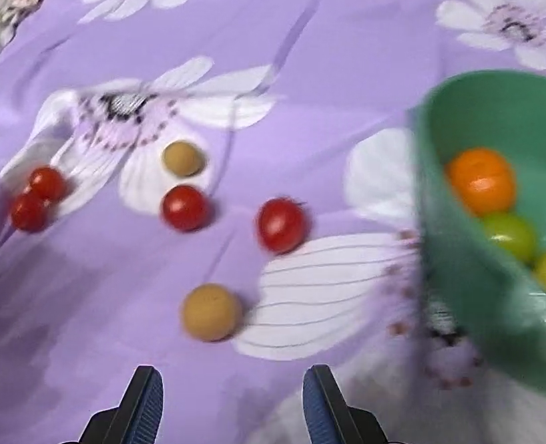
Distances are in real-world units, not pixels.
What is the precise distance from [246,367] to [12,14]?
2.749ft

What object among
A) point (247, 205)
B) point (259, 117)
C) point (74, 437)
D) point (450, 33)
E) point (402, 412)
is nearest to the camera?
point (402, 412)

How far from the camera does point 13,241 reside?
244 millimetres

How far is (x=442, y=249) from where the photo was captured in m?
0.164

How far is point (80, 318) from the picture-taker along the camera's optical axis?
7.85 inches

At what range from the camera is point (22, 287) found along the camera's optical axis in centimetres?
21.6

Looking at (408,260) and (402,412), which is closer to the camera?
(402,412)

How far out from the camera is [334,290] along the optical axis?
0.632 ft

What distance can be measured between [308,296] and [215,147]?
0.452 feet

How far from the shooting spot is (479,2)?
1.558 feet

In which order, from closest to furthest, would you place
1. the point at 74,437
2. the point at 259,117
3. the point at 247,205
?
the point at 74,437, the point at 247,205, the point at 259,117

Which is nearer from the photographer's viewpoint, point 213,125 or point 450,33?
point 213,125

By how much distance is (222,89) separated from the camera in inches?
13.80

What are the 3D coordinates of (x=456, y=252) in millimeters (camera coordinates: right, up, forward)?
(72, -10, 149)

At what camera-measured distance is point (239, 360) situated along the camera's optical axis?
0.584 feet

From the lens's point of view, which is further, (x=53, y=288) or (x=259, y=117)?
(x=259, y=117)

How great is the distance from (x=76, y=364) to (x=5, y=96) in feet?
1.248

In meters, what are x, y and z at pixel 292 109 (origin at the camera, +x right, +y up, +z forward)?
(0.014, 0.078, 0.278)

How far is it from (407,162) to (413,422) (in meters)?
0.141

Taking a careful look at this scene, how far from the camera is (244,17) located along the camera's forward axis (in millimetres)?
484

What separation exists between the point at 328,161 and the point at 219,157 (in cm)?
7.6

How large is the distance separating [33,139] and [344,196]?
243mm

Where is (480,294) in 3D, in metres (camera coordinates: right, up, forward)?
(0.080, -0.025, 0.141)
